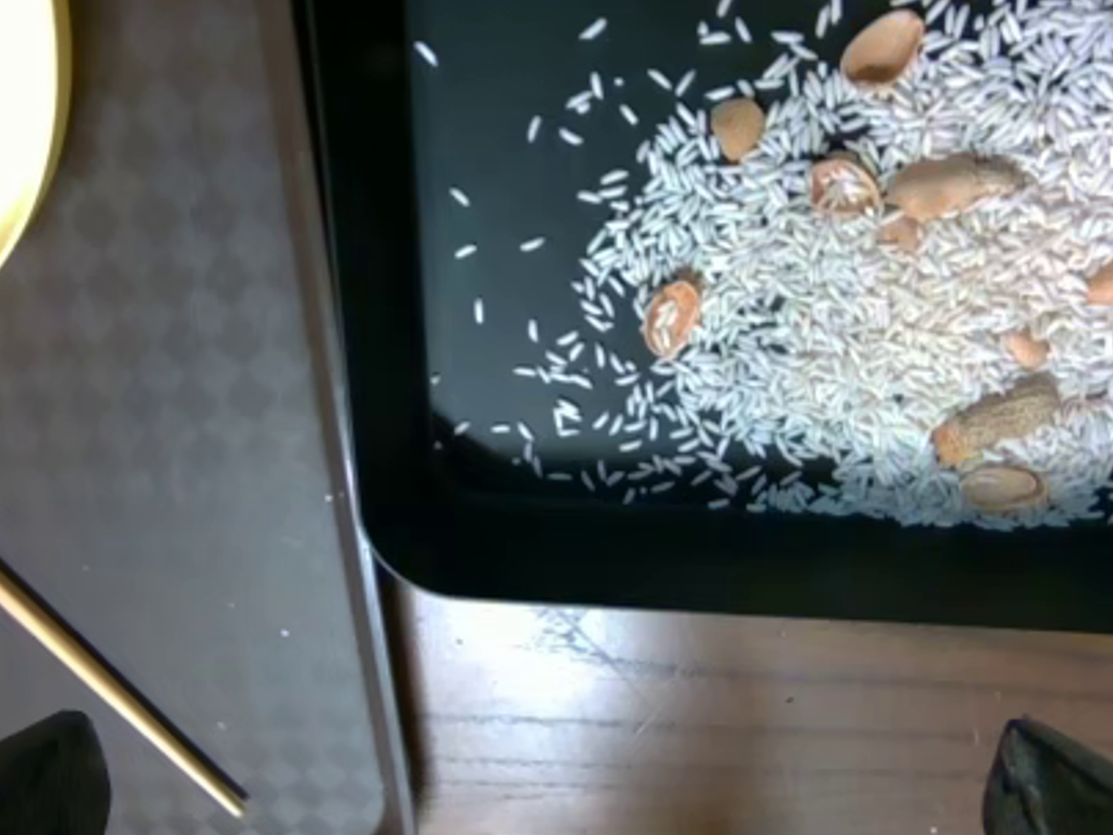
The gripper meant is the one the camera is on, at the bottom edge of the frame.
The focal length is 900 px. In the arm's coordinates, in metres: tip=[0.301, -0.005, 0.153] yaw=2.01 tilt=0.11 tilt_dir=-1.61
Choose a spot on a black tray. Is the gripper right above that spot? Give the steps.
Black tray: pixel (491, 535)
Where the gripper would land: (595, 376)
Gap right in the picture ≈ -0.028 m
Gap up in the picture ≈ -0.045 m
Picture right, in the arm's axes = (cos(yaw), sin(yaw)) = (cos(2.01), sin(2.01)) = (-0.425, 0.905)
Picture up, in the arm's axes = (-sin(yaw), cos(yaw)) = (-0.905, -0.425)
Move = gap right × picture right + gap up × picture up = -0.028 × (-0.425, 0.905) + (-0.045) × (-0.905, -0.425) = (0.053, -0.006) m
Goal = tip + move = (0.301, -0.005) + (0.053, -0.006) = (0.354, -0.011) m
Length of the move = √(0.053² + (-0.006)²) = 0.053 m
Lined up (within 0.02 m)? 0.053 ≥ 0.02, so no
